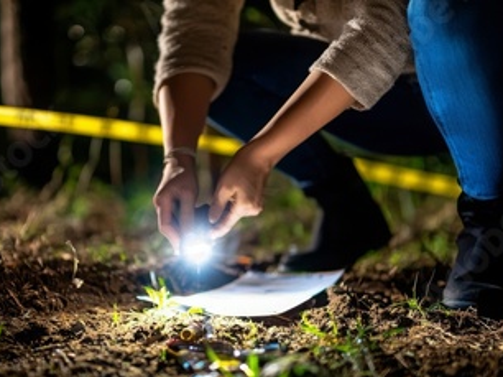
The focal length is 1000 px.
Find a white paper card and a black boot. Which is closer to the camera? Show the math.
White paper card: pixel (260, 293), depth ≈ 158.2 cm
Black boot: pixel (489, 254), depth ≈ 140.4 cm
Depths: 140.4 < 158.2
Closer: black boot
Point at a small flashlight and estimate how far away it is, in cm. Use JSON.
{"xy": [198, 239], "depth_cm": 150.2}
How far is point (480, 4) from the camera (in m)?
1.35
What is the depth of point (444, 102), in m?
1.41
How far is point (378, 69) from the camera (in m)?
1.37
